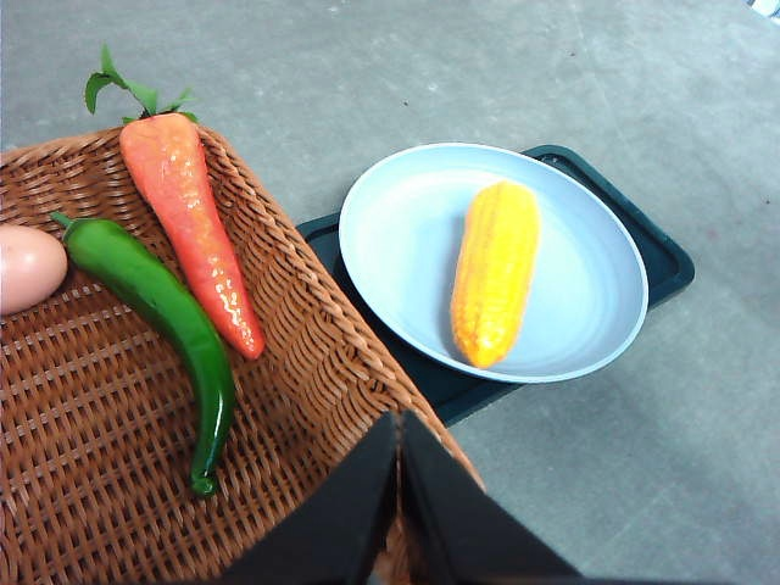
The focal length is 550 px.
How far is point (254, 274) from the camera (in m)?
0.301
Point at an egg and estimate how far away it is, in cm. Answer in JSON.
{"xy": [33, 258], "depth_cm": 27.4}
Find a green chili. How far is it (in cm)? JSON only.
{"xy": [101, 249], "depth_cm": 28.7}
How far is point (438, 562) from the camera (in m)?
0.076
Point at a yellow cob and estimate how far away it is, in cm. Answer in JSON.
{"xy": [500, 244], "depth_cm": 34.3}
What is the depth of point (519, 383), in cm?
30.0
